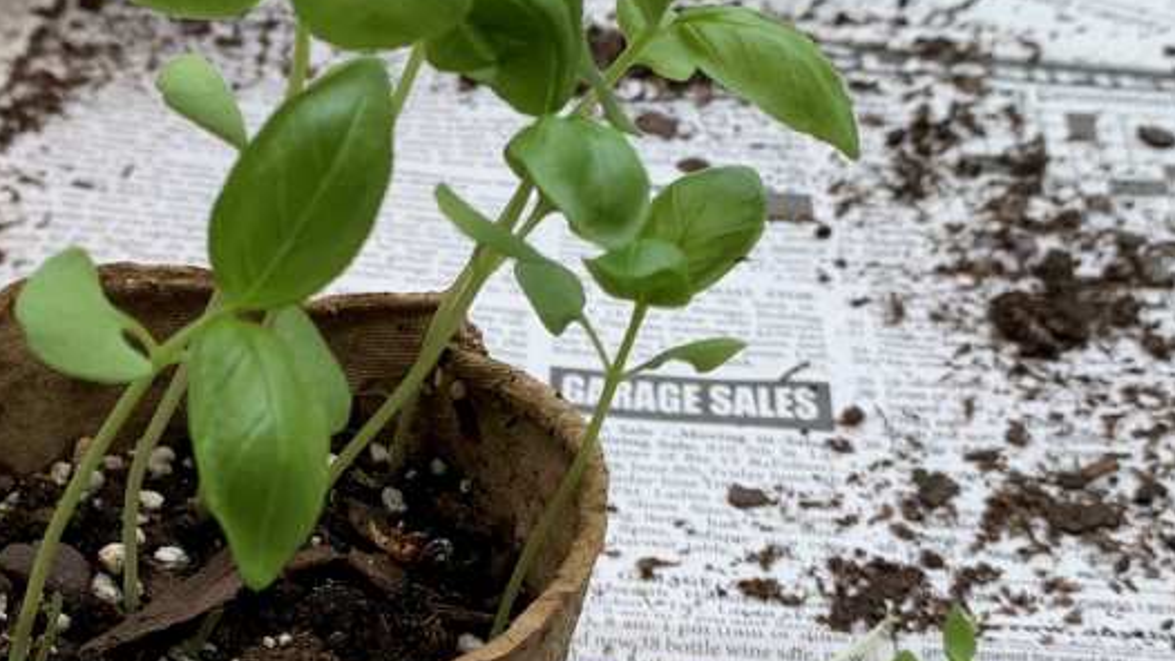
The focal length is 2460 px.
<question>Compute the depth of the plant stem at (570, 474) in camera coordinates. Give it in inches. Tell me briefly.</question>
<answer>The depth of the plant stem at (570, 474) is 10.0 inches.</answer>
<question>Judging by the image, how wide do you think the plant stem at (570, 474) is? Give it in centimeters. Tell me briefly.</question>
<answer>The plant stem at (570, 474) is roughly 0.2 centimeters across.</answer>
